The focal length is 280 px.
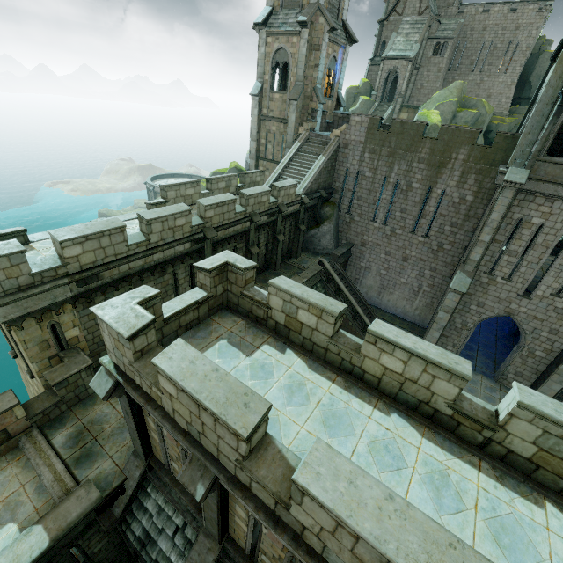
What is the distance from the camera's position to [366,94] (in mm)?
45969

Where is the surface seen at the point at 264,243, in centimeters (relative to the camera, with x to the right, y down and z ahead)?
(-116, -259, 1906)

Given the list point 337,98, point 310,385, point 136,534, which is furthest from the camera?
point 337,98

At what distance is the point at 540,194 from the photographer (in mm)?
14461

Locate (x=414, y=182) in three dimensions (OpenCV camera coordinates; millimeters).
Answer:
(9728, -7224, 20547)

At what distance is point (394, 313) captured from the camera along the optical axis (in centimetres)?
2459

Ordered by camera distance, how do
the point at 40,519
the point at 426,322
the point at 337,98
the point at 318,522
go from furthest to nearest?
the point at 337,98
the point at 426,322
the point at 40,519
the point at 318,522

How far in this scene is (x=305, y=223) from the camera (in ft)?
75.3

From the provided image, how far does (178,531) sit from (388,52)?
57.3 m

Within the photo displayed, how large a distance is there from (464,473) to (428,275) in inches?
752

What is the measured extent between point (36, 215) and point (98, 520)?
83.0 meters

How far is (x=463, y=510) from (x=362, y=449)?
1795 millimetres

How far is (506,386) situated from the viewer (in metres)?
19.0

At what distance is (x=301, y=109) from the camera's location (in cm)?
2408

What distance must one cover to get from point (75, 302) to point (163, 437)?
6.08 m

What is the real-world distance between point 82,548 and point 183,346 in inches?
353

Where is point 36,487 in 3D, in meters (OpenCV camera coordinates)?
(-7.40, 6.23, 8.51)

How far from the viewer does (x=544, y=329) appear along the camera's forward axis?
16.6 meters

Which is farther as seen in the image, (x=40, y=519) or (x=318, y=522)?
(x=40, y=519)

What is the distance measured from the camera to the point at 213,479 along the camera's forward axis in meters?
5.02

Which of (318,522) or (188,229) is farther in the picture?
(188,229)

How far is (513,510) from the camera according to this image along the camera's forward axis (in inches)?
194

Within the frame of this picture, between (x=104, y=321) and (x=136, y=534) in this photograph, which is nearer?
(x=104, y=321)
